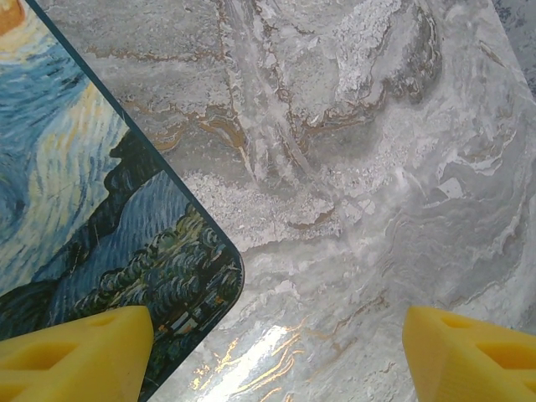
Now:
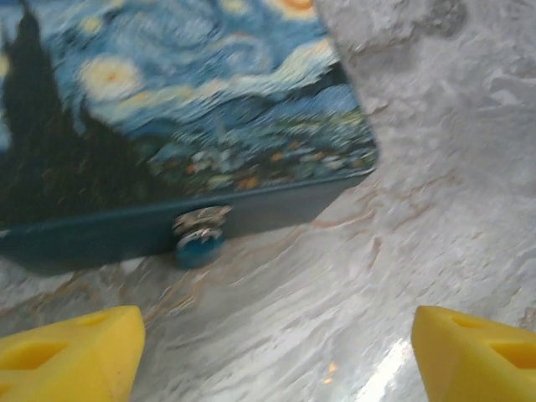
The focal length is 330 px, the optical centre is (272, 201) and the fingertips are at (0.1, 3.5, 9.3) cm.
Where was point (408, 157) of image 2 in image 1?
[342, 281]
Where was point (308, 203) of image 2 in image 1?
out of view
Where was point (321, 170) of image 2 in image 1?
out of view
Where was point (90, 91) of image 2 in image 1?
out of view
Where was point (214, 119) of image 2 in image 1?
out of view
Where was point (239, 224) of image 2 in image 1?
out of view
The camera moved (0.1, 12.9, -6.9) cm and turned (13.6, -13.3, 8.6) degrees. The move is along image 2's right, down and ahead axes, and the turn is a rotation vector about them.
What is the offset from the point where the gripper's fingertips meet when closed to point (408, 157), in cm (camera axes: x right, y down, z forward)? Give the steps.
Match in image 1: (342, 281)
Lens distortion: small
Corrected for the turn = (342, 281) rotated by (-13.6, 13.3, -8.6) degrees = (460, 362)
Disparity in y = 362 - 157 = 205 px
Pixels from centre = 362 - 201 = 161 px
Depth = (focal length * move down - pixels from centre * move ahead) / disparity = (330 * 12.9 - 161 * (-6.9)) / 205 = (4257 - (-1110.9)) / 205 = 5367.9 / 205 = 26.2 cm
Right of the camera = (x - centre x) * depth / focal length = (408 - 272) * 26.2 / 330 = 10.8 cm
Down from the camera = (y - centre y) * depth / focal length = (157 - 201) * 26.2 / 330 = -3.5 cm
Offset = (right, down, depth) - fingertips = (10.8, -3.5, 26.2) - (0.1, 3.5, 9.3) = (10.7, -7.0, 16.9) cm
Between the fingers? no
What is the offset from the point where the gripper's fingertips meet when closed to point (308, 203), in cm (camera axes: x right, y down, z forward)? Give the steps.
Match in image 1: out of view, so can't triangulate
Depth by eye ≈ 16.7 cm
Right of the camera = (x - centre x) * depth / focal length = (308 - 272) * 16.7 / 330 = 1.8 cm
Down from the camera = (y - centre y) * depth / focal length = (203 - 201) * 16.7 / 330 = 0.1 cm
Offset = (right, down, depth) - fingertips = (1.8, 0.1, 16.7) - (0.1, 3.5, 9.3) = (1.7, -3.4, 7.4) cm
Between the fingers? no
